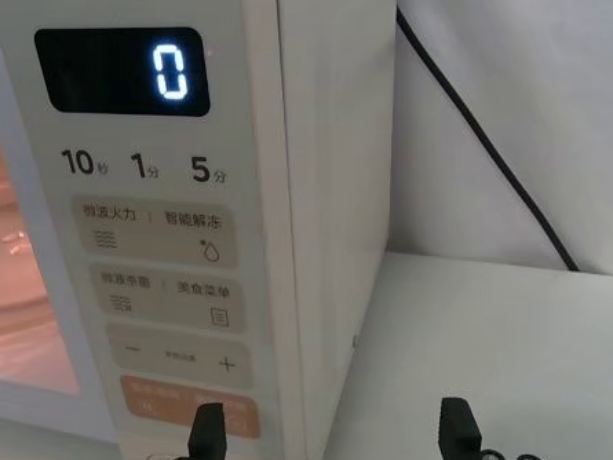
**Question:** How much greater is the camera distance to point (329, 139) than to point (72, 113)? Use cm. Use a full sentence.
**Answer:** The extra depth of point (329, 139) over point (72, 113) is 5.7 centimetres.

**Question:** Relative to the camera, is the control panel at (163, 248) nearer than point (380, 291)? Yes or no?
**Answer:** Yes

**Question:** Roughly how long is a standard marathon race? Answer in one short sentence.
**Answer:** A marathon is about 42 kilometres long.

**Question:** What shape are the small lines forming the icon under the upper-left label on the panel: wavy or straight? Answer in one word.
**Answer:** Wavy

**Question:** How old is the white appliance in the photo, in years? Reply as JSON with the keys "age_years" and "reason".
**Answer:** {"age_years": null, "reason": "The photo can't show how old the appliance is."}

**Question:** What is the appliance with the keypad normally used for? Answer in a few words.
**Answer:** Heating and defrosting food

